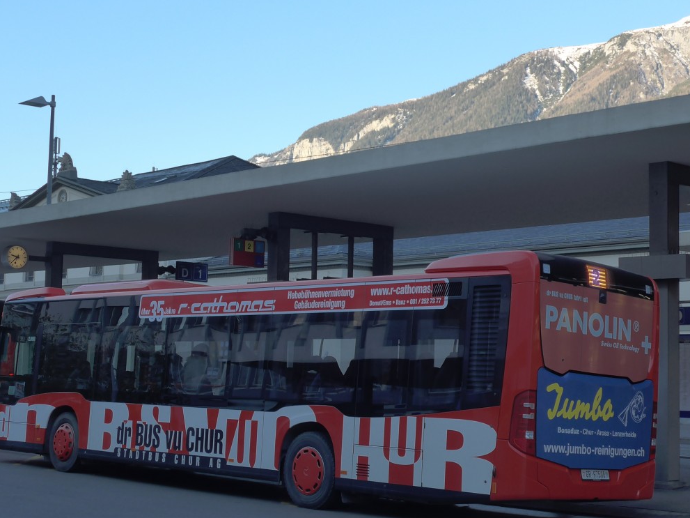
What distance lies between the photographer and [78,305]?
1763cm

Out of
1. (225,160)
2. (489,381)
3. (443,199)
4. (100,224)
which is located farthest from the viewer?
(225,160)

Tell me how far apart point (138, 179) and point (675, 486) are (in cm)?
4979

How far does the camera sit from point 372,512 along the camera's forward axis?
43.4 ft

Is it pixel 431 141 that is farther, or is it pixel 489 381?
pixel 431 141

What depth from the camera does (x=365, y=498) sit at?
1496cm

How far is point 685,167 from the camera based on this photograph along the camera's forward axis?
15746 mm

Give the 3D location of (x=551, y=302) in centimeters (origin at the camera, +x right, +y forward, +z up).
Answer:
(220, 1160, -46)

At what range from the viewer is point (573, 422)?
11.7m

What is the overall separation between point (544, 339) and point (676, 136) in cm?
402

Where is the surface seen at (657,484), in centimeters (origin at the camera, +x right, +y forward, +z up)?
(439, 1524, -317)

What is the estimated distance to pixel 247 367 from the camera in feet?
47.4

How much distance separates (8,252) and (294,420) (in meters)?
15.3

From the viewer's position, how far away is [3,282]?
63.7 metres

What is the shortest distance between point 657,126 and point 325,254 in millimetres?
30157

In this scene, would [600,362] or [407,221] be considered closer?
[600,362]

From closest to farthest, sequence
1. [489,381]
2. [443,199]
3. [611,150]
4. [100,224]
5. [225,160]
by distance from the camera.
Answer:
[489,381]
[611,150]
[443,199]
[100,224]
[225,160]

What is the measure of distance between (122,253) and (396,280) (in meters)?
16.8

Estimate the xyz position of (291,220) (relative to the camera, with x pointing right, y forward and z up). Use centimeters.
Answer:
(-105, 2141, 75)

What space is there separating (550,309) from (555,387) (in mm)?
831

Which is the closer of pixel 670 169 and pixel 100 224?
pixel 670 169

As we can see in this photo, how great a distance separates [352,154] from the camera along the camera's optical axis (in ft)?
56.0

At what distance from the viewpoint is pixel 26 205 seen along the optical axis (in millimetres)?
62991
